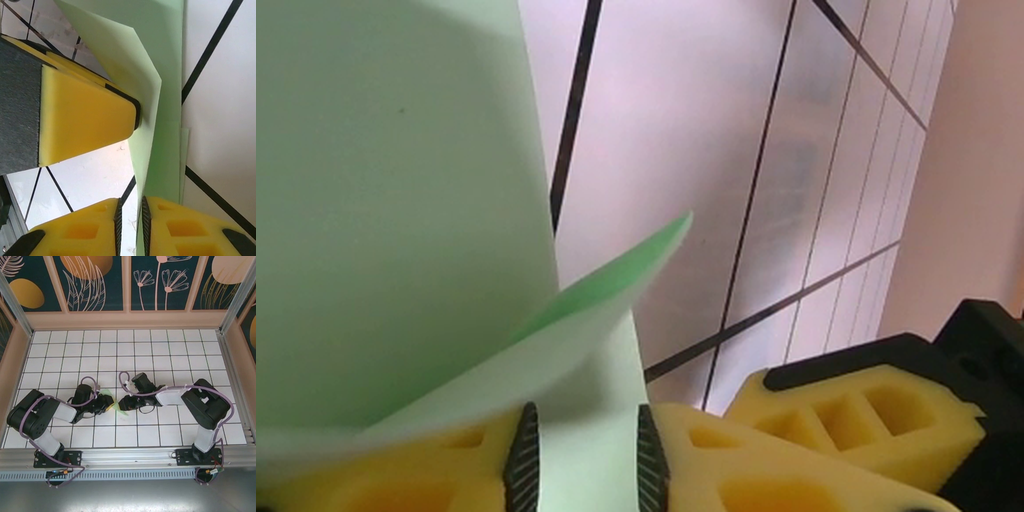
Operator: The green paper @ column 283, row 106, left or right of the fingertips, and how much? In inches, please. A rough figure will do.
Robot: 1 left
